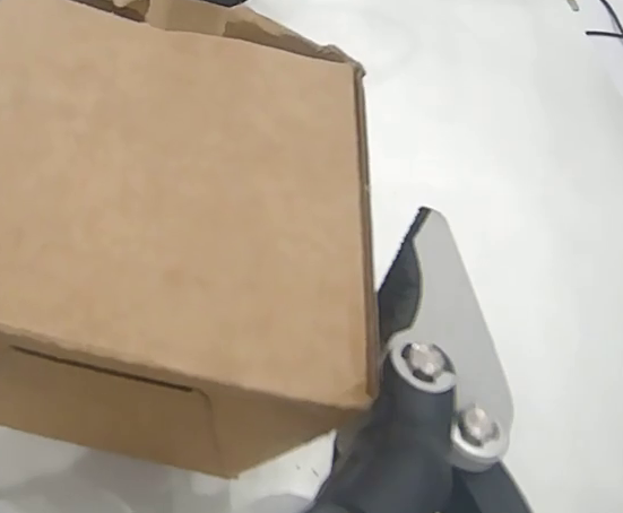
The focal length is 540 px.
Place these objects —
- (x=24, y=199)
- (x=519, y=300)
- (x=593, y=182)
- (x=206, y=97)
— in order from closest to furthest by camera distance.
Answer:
(x=24, y=199) < (x=206, y=97) < (x=519, y=300) < (x=593, y=182)

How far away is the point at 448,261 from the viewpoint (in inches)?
4.44

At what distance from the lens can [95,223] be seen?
0.08 meters

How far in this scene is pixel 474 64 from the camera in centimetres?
27.7

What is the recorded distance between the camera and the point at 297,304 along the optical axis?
86 millimetres

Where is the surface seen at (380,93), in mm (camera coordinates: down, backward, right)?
(-70, -245, 30)

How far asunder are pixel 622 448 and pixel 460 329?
0.13 m

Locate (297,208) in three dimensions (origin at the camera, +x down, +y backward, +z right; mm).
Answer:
(-8, -94, -2)

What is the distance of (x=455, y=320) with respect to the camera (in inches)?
4.07

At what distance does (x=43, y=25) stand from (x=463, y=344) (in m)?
0.10

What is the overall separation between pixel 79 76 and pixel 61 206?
0.102 ft

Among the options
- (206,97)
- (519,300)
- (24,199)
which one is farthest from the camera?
(519,300)

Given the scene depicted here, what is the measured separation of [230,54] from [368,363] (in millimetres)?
64

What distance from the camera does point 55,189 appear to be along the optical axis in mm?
79

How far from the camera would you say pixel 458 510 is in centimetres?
9.1

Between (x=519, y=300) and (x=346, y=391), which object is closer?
(x=346, y=391)

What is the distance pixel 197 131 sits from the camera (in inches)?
3.74

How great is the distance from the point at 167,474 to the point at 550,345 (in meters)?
0.13

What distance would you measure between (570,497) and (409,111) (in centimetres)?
14.5

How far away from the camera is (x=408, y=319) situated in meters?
0.10

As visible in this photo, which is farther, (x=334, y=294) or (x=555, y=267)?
(x=555, y=267)

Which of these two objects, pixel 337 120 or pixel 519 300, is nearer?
pixel 337 120

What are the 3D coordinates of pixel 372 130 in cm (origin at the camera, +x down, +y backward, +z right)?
(-5.1, -23.1, 2.4)
